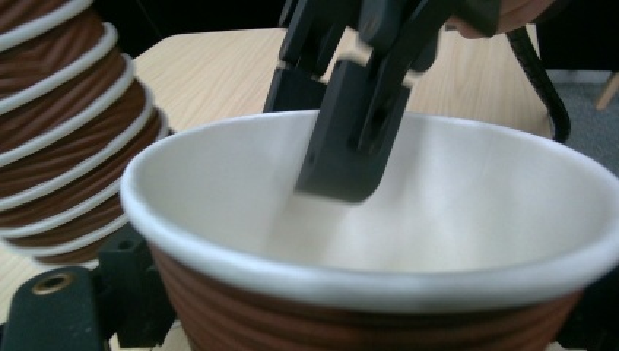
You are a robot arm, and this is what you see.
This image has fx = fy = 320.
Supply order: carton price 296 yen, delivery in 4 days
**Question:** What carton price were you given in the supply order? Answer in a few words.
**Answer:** 296 yen

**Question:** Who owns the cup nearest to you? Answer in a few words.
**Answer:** Can't tell from the photo.

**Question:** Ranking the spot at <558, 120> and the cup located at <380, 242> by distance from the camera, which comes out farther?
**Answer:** Farther: the spot at <558, 120>

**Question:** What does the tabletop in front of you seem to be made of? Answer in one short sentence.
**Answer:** It seems to be made of pale wood or a wood-look laminate.

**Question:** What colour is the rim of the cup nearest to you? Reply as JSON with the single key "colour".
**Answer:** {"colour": "white"}

